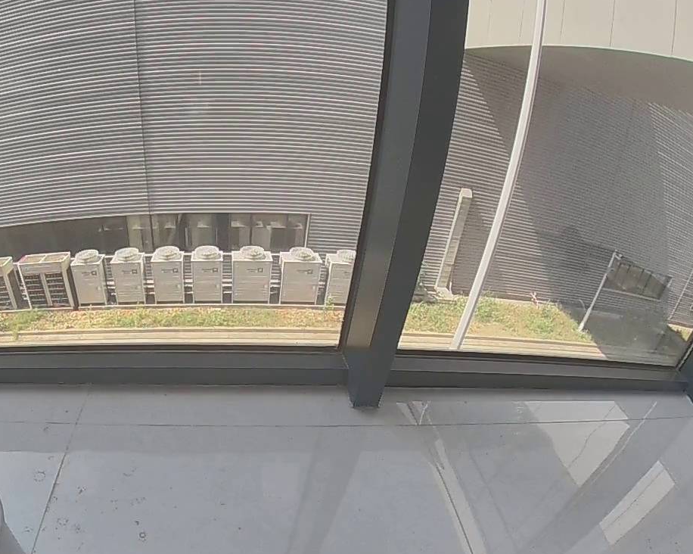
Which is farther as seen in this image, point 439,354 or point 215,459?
point 439,354

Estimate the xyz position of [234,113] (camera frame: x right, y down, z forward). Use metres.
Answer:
(-0.198, -0.326, 0.759)

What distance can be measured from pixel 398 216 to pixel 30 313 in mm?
882

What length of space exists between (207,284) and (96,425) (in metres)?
0.414

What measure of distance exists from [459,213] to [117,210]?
2.518 ft

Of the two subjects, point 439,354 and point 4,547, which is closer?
point 4,547

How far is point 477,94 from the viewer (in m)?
0.873

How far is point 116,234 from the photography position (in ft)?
2.564

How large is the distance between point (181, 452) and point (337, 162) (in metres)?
0.676

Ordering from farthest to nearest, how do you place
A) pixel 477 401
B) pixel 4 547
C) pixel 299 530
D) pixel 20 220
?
pixel 477 401
pixel 20 220
pixel 299 530
pixel 4 547

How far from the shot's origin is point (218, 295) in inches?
35.71

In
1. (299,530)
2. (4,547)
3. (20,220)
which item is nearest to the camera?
(4,547)

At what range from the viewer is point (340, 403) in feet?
3.017

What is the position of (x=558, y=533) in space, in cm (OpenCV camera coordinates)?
(48.0, 47.5, 69.6)

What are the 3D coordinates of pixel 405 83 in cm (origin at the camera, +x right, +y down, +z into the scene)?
(11.6, -34.0, 71.8)

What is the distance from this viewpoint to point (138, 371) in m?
0.821

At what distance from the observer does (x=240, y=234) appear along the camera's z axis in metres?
0.863

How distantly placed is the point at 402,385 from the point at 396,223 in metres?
0.456

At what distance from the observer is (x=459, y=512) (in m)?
0.697

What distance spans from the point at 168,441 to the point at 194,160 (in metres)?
0.583

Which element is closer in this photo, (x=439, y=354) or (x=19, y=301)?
(x=19, y=301)

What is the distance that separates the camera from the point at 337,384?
981mm

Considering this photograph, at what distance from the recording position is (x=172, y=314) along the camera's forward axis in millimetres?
894
